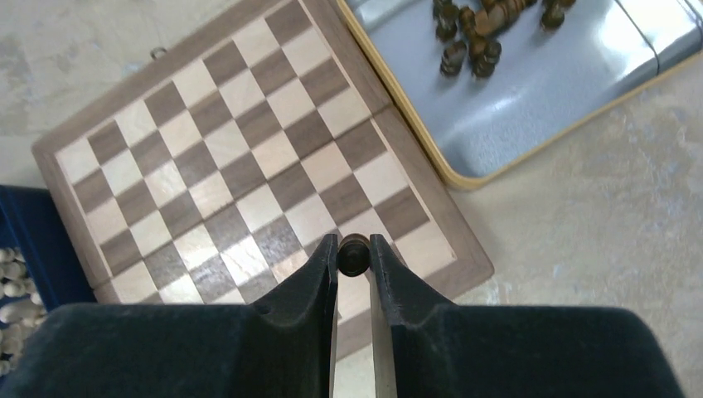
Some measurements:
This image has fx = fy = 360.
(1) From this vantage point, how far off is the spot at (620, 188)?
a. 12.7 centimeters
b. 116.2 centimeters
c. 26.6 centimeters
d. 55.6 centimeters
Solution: c.
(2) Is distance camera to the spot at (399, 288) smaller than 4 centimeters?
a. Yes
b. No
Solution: b.
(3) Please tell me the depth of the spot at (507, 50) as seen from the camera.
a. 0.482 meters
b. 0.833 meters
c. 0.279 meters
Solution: c.
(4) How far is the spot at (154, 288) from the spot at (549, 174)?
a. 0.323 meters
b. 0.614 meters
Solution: a.
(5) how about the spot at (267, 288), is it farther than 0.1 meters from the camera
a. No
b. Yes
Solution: b.
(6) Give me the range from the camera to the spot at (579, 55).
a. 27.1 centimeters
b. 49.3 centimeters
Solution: a.
